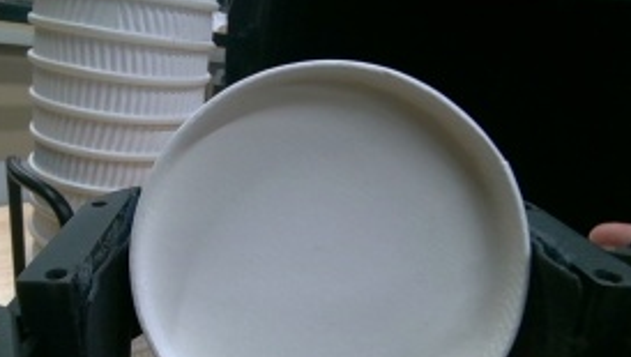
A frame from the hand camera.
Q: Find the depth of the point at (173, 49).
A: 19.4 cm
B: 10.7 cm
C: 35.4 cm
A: A
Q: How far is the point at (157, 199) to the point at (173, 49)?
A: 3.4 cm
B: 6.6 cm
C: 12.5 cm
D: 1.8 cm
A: C
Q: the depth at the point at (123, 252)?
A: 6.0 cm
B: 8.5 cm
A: B
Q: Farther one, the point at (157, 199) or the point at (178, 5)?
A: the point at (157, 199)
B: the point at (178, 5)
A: B
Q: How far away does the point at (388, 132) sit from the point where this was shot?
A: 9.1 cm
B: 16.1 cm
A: A
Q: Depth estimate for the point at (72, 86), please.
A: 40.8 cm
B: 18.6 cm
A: B
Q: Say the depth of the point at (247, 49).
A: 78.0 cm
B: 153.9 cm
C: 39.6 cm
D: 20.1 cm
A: B
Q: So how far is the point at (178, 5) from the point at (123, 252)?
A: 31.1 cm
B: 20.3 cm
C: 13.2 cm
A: C
